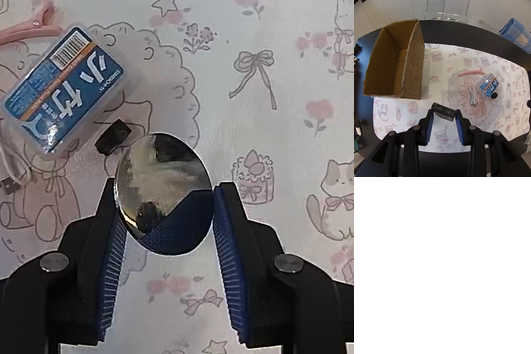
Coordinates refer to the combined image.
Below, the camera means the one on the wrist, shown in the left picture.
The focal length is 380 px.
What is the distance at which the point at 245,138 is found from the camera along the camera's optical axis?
0.263 m

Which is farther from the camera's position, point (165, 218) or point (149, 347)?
point (149, 347)

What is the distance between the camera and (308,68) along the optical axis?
261 mm

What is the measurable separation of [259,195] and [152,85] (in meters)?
0.109

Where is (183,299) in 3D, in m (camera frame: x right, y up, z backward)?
(0.005, -0.092, -0.271)

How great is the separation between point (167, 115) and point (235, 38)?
0.075 metres

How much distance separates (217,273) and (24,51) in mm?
217

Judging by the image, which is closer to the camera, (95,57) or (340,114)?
(95,57)

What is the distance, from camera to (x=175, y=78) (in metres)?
0.259

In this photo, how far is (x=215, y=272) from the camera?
270mm

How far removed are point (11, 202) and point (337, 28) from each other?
0.282 m

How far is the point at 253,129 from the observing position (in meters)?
0.263

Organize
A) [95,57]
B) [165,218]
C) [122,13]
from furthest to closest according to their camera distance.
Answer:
[122,13]
[95,57]
[165,218]

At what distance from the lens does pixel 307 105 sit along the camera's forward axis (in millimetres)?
263

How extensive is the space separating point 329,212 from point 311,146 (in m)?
0.053

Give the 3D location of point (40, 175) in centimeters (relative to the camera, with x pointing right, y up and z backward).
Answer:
(-9.8, -0.2, -26.2)

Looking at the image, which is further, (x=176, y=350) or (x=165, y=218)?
(x=176, y=350)

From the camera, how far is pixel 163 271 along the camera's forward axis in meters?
0.269

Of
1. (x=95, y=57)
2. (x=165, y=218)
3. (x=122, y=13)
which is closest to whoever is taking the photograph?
(x=165, y=218)

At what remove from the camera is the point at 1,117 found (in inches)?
10.16

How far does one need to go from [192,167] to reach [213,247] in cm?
14.8

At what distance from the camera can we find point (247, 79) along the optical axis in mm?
260

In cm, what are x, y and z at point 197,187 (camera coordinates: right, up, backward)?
(0.7, -0.4, -13.2)
